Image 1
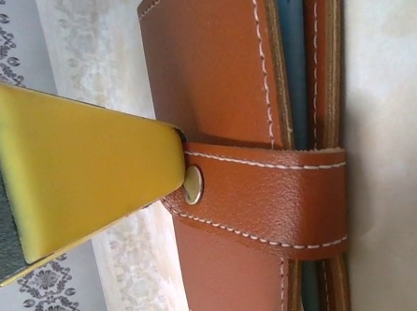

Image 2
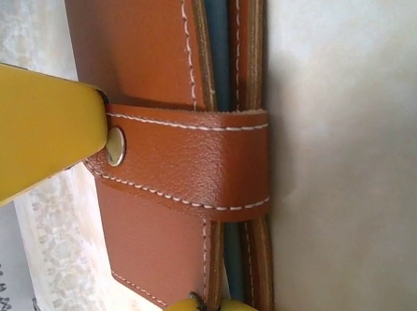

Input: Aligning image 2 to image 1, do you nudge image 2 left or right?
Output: Right.
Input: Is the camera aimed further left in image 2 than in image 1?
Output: No.
